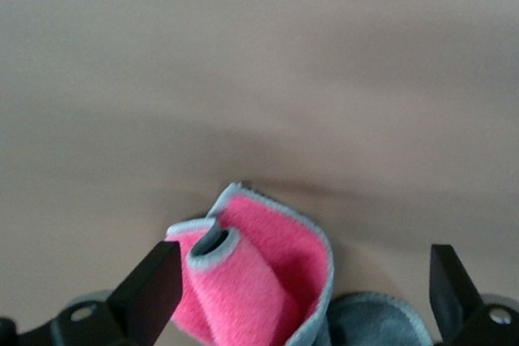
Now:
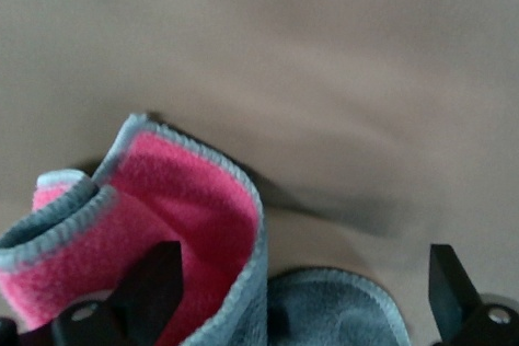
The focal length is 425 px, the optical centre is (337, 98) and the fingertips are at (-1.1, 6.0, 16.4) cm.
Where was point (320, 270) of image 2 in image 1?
[363, 294]
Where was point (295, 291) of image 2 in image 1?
[346, 311]
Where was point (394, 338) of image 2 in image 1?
out of view
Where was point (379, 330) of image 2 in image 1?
[410, 343]
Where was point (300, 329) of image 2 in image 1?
[354, 336]
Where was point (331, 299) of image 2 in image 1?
[373, 312]
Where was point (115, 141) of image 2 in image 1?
[218, 203]
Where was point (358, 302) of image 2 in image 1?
[393, 314]
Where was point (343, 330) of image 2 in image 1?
[385, 336]
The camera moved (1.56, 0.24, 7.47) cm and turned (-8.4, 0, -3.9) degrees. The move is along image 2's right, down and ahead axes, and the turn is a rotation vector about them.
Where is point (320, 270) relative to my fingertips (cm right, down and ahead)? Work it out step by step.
Same point in image 1: (363, 294)
Lens distortion: small
With the camera's turn undone = (363, 294) rotated by (8.4, 0, 3.9) degrees = (351, 224)
Parallax in y = 224 - 270 = -46 px
Pixels from centre = 224 - 98 = 126 px
Depth = (focal length * move down - pixels from centre * move ahead) / parallax = (425 * 0.24 - 126 * 7.47) / (-46) = (102 - 941.22) / (-46) = -839.22 / (-46) = 18.2 cm
Right of the camera = (x - centre x) * depth / focal length = (320 - 337) * 18.2 / 425 = -0.7 cm
Down from the camera = (y - centre y) * depth / focal length = (270 - 98) * 18.2 / 425 = 7.4 cm
Offset = (right, down, depth) - fingertips = (-0.7, 7.4, 18.2) - (-1.1, 6.0, 16.4) = (0.4, 1.4, 1.8) cm
Between the fingers? no
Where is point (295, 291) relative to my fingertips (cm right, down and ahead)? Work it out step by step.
Same point in image 1: (346, 311)
Lens distortion: small
With the camera's turn undone = (346, 311) rotated by (8.4, 0, 3.9) degrees = (334, 238)
Parallax in y = 238 - 291 = -53 px
Pixels from centre = 238 - 98 = 140 px
Depth = (focal length * move down - pixels from centre * move ahead) / parallax = (425 * 0.24 - 140 * 7.47) / (-53) = (102 - 1045.8) / (-53) = -943.8 / (-53) = 17.8 cm
Right of the camera = (x - centre x) * depth / focal length = (295 - 337) * 17.8 / 425 = -1.8 cm
Down from the camera = (y - centre y) * depth / focal length = (291 - 98) * 17.8 / 425 = 8.1 cm
Offset = (right, down, depth) - fingertips = (-1.8, 8.1, 17.8) - (-1.1, 6.0, 16.4) = (-0.7, 2.1, 1.4) cm
Between the fingers? no
